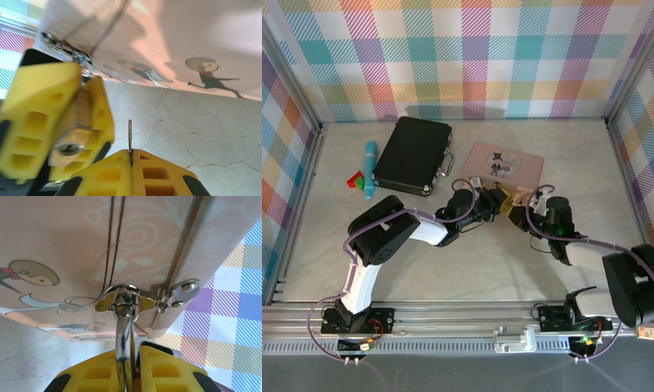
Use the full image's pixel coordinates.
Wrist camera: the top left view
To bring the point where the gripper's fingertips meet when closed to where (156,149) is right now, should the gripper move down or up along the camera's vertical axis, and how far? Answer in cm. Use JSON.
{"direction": "down", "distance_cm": 2.3}

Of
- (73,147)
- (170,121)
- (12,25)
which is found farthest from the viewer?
(12,25)

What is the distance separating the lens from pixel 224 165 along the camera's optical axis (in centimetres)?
12.1

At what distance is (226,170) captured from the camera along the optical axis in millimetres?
119

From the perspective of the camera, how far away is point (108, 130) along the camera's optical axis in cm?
8.8

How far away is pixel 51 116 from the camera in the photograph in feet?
0.234

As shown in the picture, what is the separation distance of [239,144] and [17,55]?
0.869m

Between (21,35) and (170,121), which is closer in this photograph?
(170,121)

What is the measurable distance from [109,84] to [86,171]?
0.800 feet

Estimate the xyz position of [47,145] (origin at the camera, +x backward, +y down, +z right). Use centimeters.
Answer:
(-7.8, 2.3, -4.0)

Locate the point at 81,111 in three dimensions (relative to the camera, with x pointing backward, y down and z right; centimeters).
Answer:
(-6.8, 0.6, -2.0)

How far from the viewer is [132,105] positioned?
232 mm

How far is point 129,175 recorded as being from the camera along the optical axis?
64 mm

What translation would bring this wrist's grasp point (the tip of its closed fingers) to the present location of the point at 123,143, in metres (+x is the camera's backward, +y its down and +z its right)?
(-0.143, 0.031, -0.009)

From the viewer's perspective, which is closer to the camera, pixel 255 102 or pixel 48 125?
pixel 48 125

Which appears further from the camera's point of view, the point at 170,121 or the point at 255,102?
the point at 170,121

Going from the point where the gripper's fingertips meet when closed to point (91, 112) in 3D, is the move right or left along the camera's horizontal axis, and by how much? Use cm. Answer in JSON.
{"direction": "left", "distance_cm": 1.9}

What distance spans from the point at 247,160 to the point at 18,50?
88.7 cm

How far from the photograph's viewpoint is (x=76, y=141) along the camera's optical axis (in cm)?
6.7

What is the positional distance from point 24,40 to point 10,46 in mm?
65

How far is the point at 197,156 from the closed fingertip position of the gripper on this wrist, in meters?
0.077

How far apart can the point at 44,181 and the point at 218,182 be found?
0.123 metres

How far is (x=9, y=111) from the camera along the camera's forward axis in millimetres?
64

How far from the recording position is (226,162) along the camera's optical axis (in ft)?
0.394

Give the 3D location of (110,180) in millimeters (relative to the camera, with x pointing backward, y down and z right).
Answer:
(-74, 38, -8)

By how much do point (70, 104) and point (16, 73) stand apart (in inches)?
1.37

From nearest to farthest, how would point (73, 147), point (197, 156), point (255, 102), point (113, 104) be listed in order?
point (73, 147) → point (255, 102) → point (197, 156) → point (113, 104)
